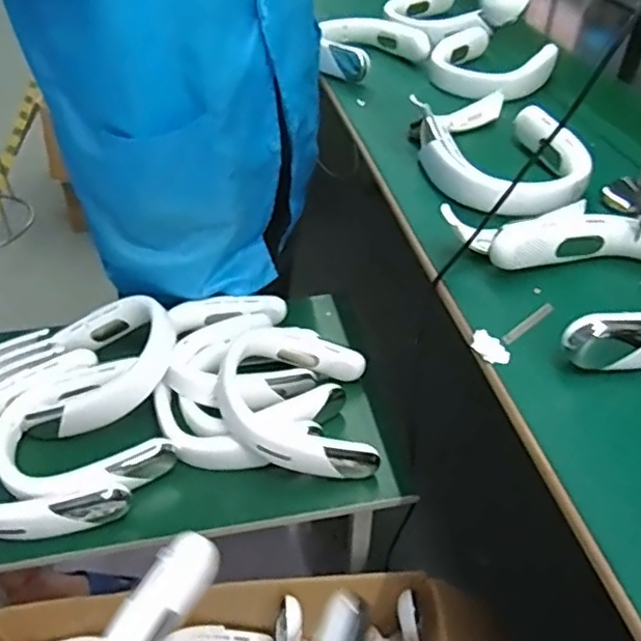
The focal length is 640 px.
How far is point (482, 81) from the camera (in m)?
1.049
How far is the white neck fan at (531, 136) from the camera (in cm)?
85.2
